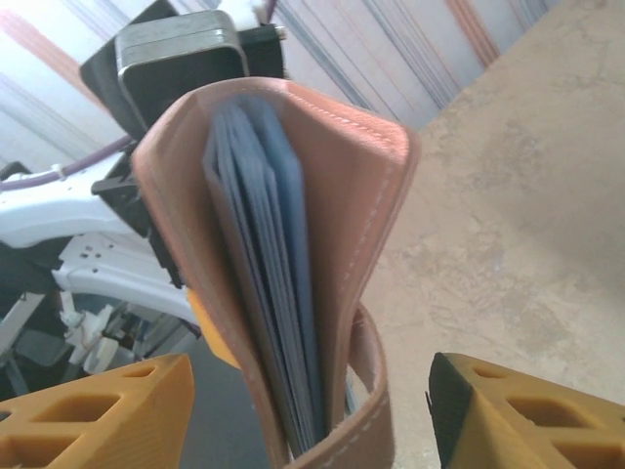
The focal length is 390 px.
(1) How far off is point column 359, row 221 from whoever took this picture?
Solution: Around 7.5 centimeters.
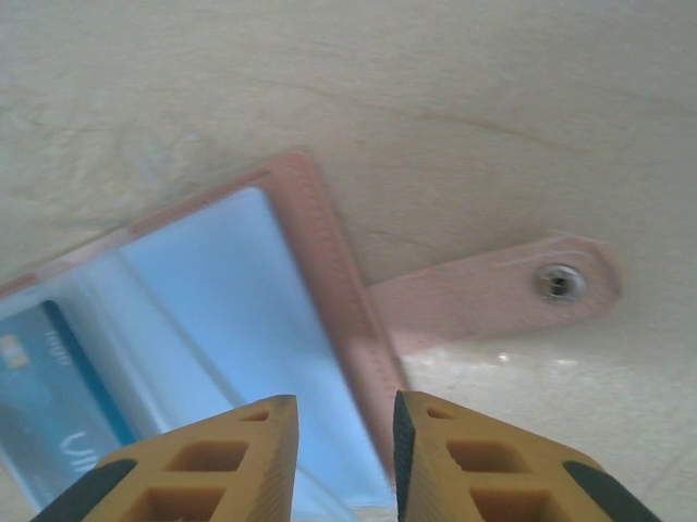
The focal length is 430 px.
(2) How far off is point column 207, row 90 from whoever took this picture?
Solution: Around 11.3 centimeters.
